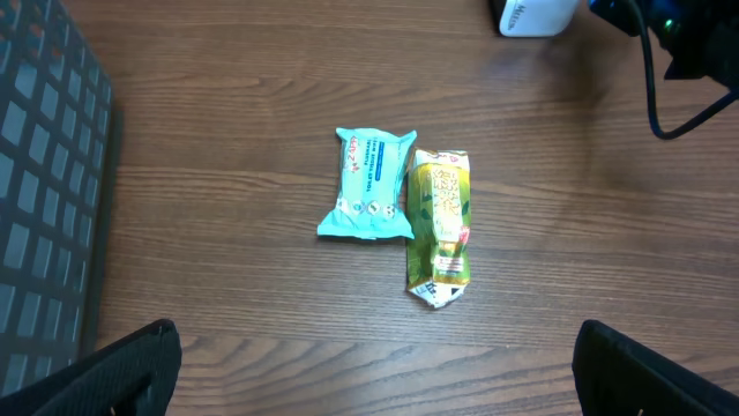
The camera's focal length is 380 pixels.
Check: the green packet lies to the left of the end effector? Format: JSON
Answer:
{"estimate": false}
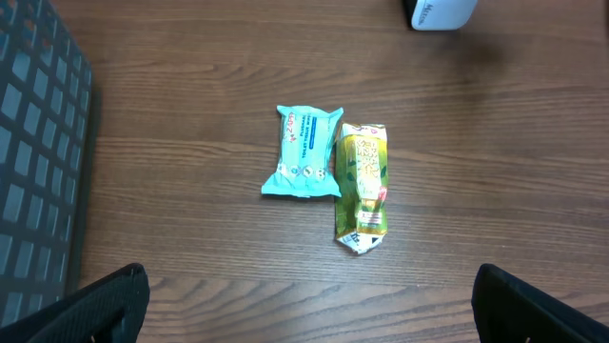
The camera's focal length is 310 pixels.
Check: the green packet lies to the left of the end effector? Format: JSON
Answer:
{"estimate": false}
